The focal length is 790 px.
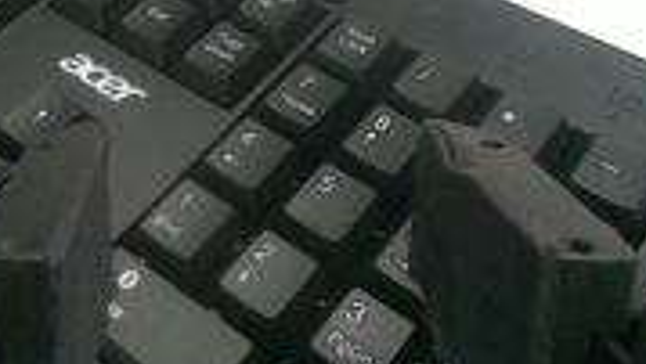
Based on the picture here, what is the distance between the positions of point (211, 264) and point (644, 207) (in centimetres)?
7.9

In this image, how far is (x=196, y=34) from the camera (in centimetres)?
17.7

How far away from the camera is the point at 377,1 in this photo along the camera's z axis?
186 millimetres

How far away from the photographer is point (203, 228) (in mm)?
143

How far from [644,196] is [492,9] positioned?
2.25 inches

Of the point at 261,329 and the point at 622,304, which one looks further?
the point at 261,329

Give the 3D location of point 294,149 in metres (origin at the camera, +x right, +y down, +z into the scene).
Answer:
(-0.006, -0.006, 0.155)

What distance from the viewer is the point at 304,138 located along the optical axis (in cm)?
15.8

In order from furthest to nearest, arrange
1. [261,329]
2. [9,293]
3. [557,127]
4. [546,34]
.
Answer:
1. [546,34]
2. [557,127]
3. [261,329]
4. [9,293]

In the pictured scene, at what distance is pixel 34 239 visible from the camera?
7.0cm

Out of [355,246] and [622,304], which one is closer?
[622,304]

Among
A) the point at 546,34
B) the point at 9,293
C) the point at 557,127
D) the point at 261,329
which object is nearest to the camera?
the point at 9,293

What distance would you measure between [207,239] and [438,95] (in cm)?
5.7

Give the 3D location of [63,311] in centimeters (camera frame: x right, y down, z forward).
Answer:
(-2.4, 1.2, 7.0)

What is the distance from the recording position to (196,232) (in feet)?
0.468

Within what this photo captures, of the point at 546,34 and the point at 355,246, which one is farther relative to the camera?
the point at 546,34

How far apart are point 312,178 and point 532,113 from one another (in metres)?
0.047

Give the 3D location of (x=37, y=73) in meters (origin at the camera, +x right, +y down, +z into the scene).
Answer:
(-0.064, -0.024, 0.168)

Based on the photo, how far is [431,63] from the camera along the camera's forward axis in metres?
0.170

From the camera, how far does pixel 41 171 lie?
0.083m

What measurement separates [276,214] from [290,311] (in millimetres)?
21

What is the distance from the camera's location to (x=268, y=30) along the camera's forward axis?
0.571 feet

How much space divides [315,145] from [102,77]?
5.1cm
